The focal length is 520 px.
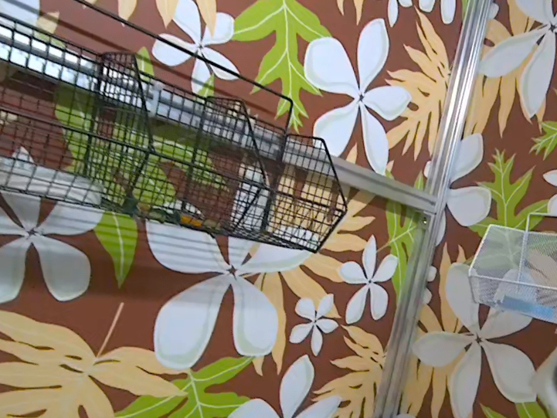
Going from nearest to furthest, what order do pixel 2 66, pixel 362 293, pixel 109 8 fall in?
pixel 2 66, pixel 109 8, pixel 362 293

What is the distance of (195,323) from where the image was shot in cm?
71.0

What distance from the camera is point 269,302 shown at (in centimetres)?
77.1

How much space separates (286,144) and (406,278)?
0.38 metres

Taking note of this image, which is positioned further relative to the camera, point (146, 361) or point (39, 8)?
point (146, 361)

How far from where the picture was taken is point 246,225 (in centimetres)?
70.4

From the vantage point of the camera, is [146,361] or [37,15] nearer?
[37,15]

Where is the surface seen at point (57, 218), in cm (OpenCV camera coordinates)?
(-21.6, 1.5, 60.9)

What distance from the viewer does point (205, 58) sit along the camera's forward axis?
2.191ft

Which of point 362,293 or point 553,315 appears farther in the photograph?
point 362,293

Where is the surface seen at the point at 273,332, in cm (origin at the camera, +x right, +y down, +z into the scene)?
(-0.2, 17.4, 78.3)

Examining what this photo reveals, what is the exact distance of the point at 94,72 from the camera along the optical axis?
0.57 metres

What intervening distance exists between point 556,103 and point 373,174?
1.039 ft

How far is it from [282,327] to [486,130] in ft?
1.57

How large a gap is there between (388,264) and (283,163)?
0.994 feet

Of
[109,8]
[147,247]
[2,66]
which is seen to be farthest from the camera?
[147,247]

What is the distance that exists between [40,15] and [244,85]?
0.708 feet

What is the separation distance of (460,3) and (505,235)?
40.8 cm

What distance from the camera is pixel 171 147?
0.65 m

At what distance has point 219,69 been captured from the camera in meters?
0.68

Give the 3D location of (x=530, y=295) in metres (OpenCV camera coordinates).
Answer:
(0.339, 0.107, 0.639)

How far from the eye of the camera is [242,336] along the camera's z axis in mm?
753

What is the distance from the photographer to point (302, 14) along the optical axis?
0.73m
